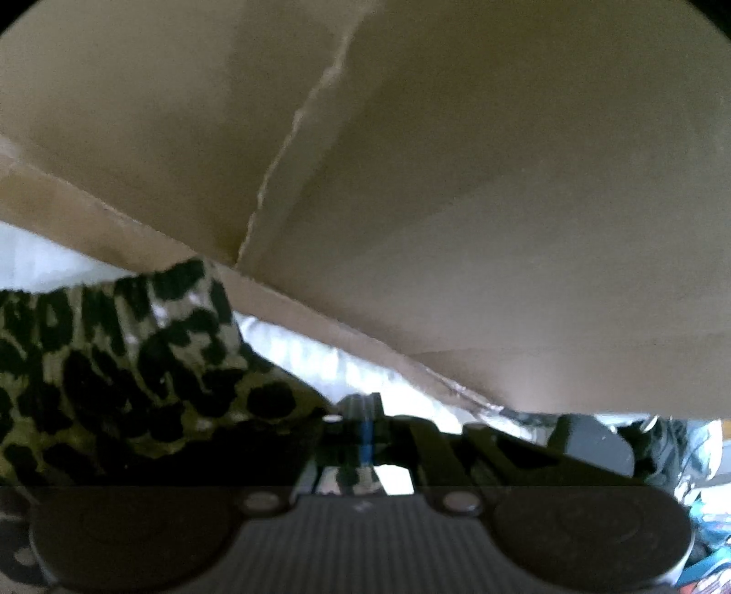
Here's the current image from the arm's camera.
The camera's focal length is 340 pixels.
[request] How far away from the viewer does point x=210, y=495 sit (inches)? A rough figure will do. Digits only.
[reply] 2
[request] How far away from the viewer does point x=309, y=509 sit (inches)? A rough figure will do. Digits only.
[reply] 2
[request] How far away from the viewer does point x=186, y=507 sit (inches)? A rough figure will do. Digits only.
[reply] 2
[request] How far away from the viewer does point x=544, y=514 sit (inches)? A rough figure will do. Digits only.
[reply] 2
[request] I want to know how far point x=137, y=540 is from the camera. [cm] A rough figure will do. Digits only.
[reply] 4
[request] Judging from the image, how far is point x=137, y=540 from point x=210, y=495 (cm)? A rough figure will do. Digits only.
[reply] 2
